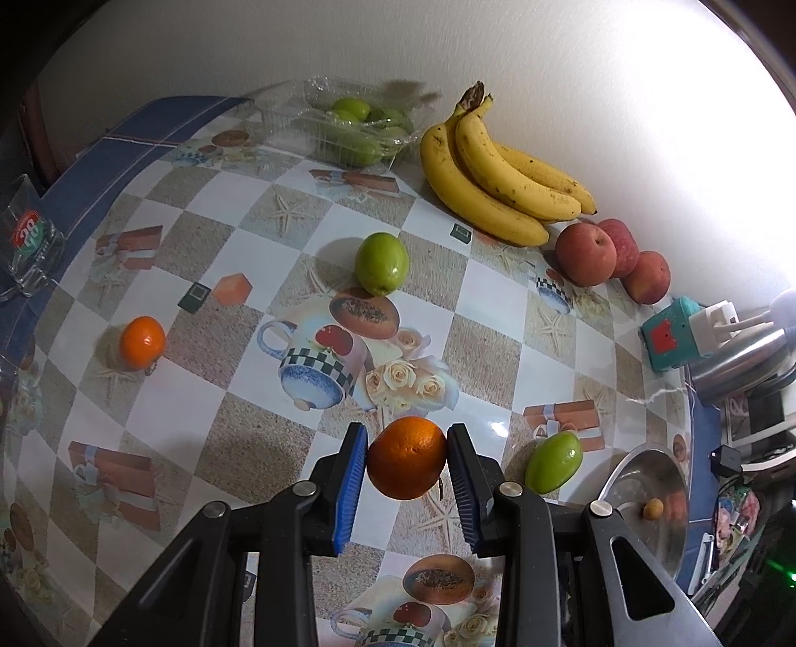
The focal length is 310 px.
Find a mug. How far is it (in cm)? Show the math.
Pixel: (322, 360)
Endpoints: (279, 376), (354, 333)
Size in pixels = √((354 − 279)² + (376 − 333)²) = 86 px
True size ≈ 6.1 cm
Depth = focal length × true size / size in pixels = 310 × 6.1 / 86 = 22.0 cm
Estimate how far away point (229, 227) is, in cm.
21.8
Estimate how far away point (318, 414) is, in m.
0.191
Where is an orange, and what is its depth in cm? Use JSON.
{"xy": [407, 457], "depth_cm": 11.1}
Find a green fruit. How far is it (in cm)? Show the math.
Pixel: (382, 259)
Endpoints: (357, 252), (405, 276)
Size in pixels = √((405 − 357)² + (276 − 252)²) = 54 px
True size ≈ 3.9 cm
Depth = focal length × true size / size in pixels = 310 × 3.9 / 54 = 22.4 cm
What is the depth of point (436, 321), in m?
0.239
